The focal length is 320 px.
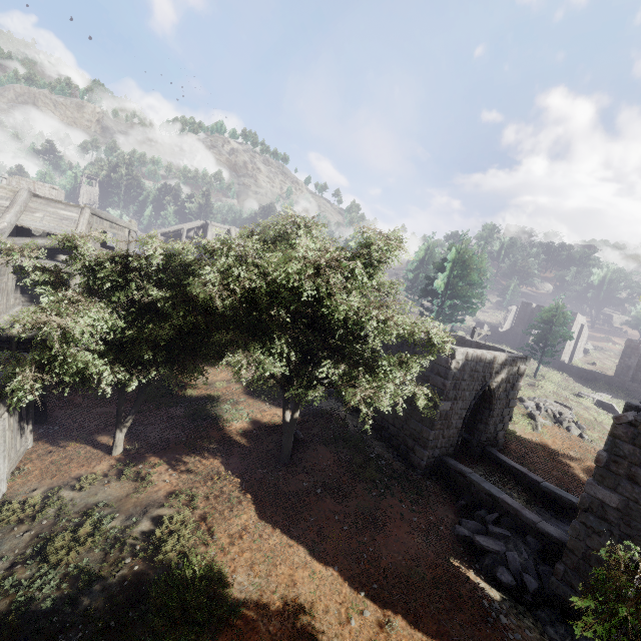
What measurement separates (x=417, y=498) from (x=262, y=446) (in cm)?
585

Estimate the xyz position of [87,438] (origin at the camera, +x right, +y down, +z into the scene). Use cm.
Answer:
(-898, 454, 1236)

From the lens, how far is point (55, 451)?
456 inches

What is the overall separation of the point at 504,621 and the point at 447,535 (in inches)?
93.1

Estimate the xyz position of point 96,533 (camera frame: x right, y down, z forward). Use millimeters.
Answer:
(-5768, 5484, 8258)

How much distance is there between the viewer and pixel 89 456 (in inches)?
443

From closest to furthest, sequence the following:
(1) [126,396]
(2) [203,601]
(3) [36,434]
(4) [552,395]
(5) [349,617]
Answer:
(2) [203,601], (5) [349,617], (3) [36,434], (1) [126,396], (4) [552,395]

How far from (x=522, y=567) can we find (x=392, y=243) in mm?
10123

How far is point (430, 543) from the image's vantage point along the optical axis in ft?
30.7

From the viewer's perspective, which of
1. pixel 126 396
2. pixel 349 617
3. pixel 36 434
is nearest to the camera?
pixel 349 617

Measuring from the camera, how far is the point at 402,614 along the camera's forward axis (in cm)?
733

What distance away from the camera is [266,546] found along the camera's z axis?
8086 mm

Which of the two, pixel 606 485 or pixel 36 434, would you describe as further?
pixel 36 434

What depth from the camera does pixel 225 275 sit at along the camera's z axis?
861 cm

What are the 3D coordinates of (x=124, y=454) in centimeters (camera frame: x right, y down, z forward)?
(-691, 472, 1131)

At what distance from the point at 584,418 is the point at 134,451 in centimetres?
2925

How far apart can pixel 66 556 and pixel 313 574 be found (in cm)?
596

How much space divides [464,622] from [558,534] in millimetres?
4619

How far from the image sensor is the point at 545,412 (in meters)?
22.3

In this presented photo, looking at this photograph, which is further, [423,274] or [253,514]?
[423,274]

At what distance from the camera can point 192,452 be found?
11.4 metres

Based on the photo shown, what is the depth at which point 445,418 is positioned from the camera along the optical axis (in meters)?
12.7

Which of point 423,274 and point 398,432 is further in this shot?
point 423,274
